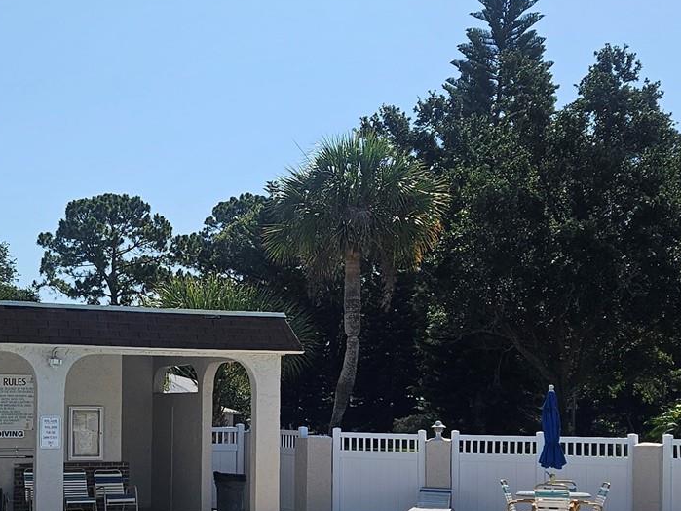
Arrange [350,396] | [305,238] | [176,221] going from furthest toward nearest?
1. [176,221]
2. [350,396]
3. [305,238]

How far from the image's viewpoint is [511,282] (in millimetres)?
30047

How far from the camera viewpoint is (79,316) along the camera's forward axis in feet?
54.8

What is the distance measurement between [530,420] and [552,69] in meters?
19.4

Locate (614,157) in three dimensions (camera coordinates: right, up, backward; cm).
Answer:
(690, 243, -3026)

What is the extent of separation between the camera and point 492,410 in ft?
114

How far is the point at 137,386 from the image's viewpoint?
21418mm

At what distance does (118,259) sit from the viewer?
59.4 m

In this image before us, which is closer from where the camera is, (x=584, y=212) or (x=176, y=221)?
(x=584, y=212)

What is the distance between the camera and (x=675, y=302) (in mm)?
29767

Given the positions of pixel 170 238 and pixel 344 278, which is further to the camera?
pixel 170 238

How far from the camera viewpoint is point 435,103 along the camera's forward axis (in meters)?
47.8

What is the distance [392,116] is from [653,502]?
28.1 metres

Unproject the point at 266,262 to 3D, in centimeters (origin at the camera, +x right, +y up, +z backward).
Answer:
(-256, -26, -3879)

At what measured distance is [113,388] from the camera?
19848 millimetres

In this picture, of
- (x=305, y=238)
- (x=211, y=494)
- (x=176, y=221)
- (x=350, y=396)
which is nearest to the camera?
(x=211, y=494)

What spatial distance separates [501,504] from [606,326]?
1245 centimetres

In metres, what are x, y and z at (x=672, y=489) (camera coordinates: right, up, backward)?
(5.19, -3.69, -18.19)

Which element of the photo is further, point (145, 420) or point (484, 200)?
point (484, 200)

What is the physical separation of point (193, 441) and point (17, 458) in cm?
325

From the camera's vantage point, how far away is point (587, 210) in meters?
30.1

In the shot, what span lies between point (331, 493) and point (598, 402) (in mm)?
19175

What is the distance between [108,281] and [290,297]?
80.1 ft
